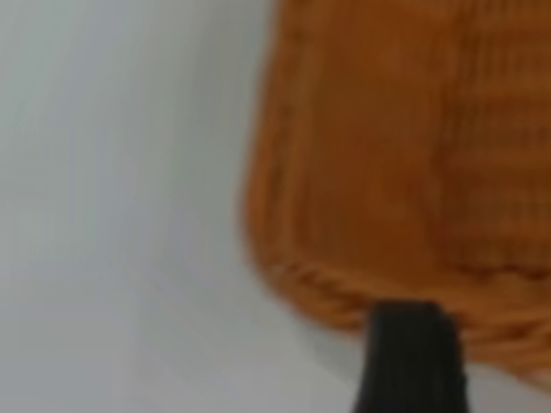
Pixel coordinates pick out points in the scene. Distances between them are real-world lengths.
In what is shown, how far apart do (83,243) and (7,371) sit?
0.193ft

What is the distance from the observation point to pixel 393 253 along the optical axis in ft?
1.473

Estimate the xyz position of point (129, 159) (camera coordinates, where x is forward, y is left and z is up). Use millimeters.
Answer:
(527, 60, 19)

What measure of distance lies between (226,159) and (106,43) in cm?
7.8

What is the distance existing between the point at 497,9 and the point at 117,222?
17.3 cm

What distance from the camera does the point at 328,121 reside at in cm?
42.9

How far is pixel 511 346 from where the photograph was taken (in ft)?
1.233

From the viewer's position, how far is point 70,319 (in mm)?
520

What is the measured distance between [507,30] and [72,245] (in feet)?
0.635

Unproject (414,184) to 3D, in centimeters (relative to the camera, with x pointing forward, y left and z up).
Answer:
(46.6, -5.0, 0.8)

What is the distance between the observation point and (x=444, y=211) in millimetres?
471

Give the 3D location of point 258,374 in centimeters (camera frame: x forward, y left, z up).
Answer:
(49.3, 0.6, -6.3)

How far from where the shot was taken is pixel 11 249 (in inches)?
21.05

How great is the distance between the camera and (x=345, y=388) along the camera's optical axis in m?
0.482

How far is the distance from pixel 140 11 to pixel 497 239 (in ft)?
0.601

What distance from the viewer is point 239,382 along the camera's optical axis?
1.621ft

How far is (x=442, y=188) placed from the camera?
0.473 meters

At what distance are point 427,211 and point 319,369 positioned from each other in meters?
0.072
